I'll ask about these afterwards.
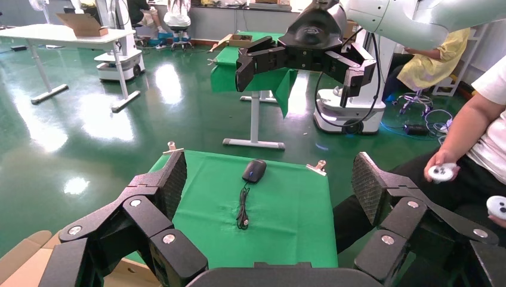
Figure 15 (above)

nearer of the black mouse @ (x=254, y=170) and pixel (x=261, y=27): the black mouse @ (x=254, y=170)
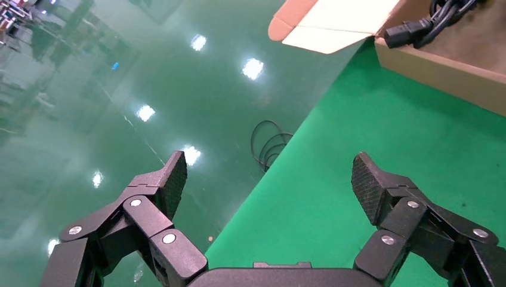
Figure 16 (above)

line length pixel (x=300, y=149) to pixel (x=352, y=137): 0.2 ft
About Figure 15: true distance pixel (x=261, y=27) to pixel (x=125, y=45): 8.0 ft
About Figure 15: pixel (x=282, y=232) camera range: 2.3 ft
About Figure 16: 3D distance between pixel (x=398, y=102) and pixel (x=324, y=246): 0.6 ft
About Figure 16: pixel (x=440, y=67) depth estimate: 0.8 ft
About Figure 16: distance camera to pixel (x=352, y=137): 1.0 ft
